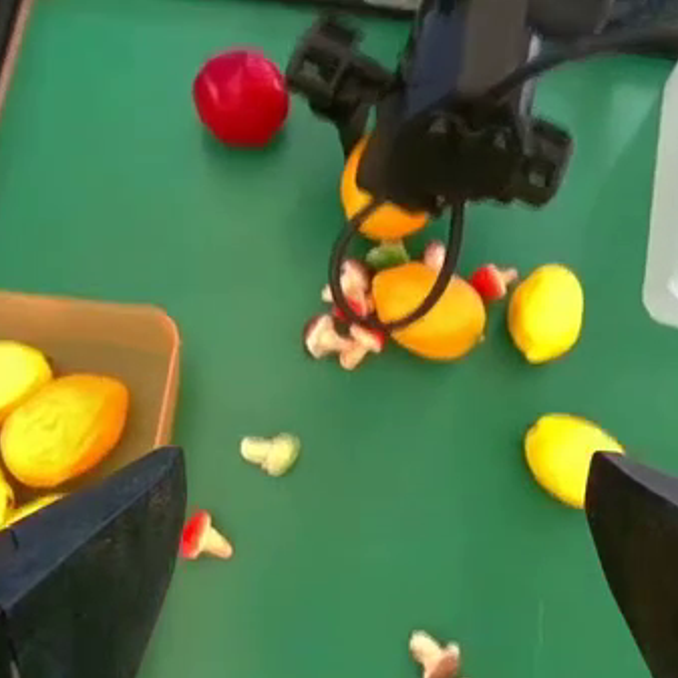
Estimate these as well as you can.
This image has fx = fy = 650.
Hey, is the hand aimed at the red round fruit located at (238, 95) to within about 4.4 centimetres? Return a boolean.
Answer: false
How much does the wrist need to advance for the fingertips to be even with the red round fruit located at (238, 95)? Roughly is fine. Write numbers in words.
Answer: forty centimetres
